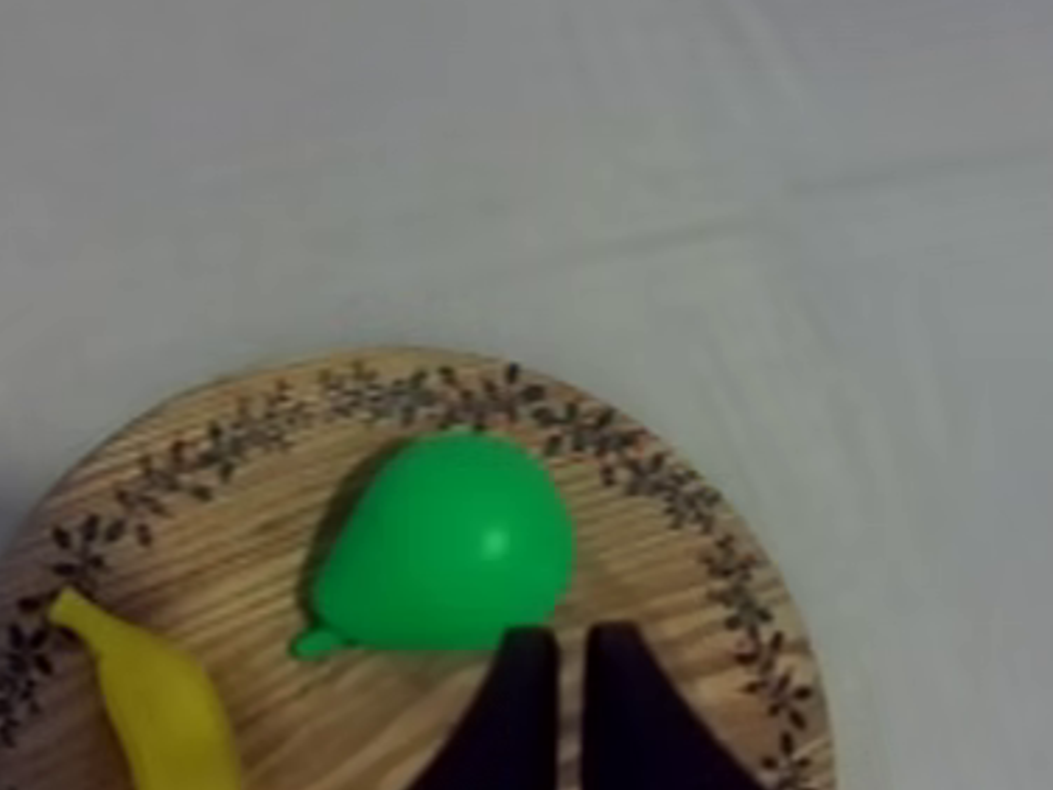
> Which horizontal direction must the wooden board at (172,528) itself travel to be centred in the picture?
right
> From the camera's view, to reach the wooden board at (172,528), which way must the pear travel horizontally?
left
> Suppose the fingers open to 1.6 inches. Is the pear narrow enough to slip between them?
no
